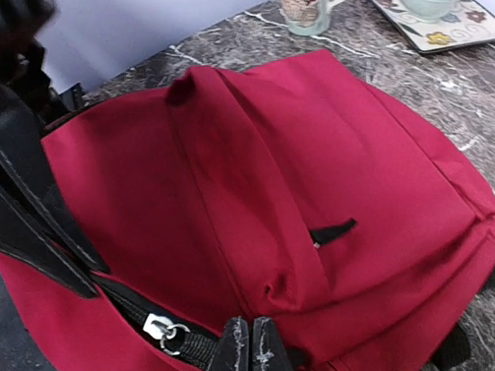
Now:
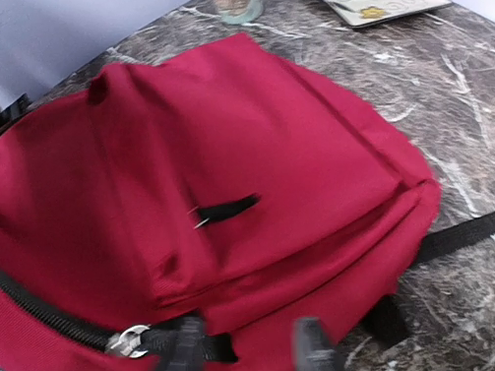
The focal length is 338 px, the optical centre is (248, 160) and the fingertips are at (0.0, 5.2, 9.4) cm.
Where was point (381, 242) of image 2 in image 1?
[458, 273]
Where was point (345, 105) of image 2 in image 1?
[421, 133]
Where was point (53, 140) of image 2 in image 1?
[129, 139]
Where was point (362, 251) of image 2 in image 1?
[443, 281]
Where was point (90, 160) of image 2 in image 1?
[171, 166]
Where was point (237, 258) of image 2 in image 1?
[344, 280]
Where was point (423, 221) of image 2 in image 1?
[492, 255]
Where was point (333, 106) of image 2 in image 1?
[410, 133]
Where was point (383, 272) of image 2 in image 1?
[459, 302]
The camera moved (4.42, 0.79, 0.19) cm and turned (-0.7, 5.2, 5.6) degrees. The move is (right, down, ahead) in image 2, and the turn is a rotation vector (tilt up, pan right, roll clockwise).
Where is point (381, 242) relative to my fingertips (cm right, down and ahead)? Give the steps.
Same point in image 1: (458, 273)
Lens distortion: too large to triangulate
Depth by eye: about 20.1 cm
Right of the camera: about 8.5 cm
Down from the camera: about 5.3 cm
From the fingertips = (right, down, depth) - fingertips = (8.5, 5.3, 20.1) - (0.0, 5.2, 9.4) = (8.5, 0.1, 10.7) cm
Between the fingers? no
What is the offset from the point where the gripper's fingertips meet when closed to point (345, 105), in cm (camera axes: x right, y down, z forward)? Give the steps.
Same point in image 1: (421, 133)
Lens distortion: too large to triangulate
Depth by eye: about 27.4 cm
Right of the camera: about 8.2 cm
Down from the camera: about -4.6 cm
From the fingertips = (right, down, depth) - fingertips = (8.2, -4.6, 27.4) - (0.0, 5.2, 9.4) = (8.2, -9.8, 18.0) cm
Between the fingers? no
